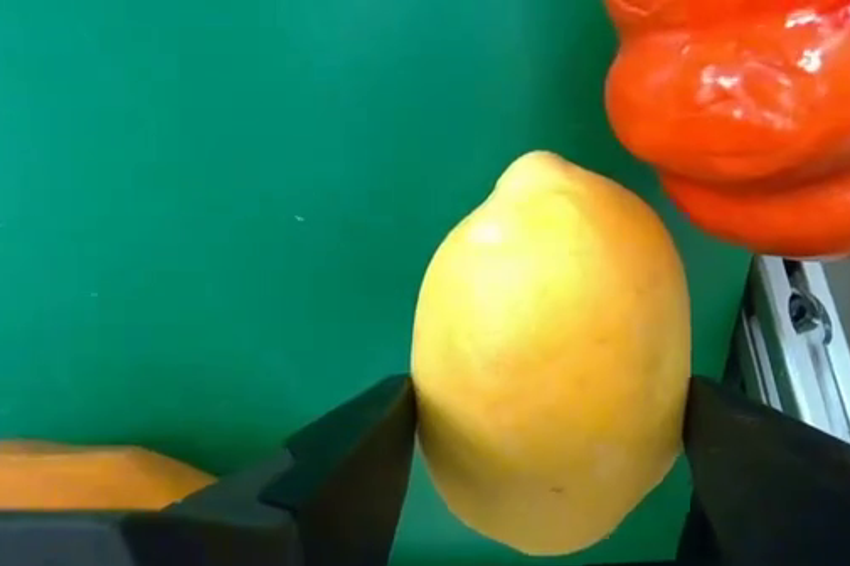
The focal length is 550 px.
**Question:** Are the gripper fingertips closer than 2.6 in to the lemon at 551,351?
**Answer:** Yes.

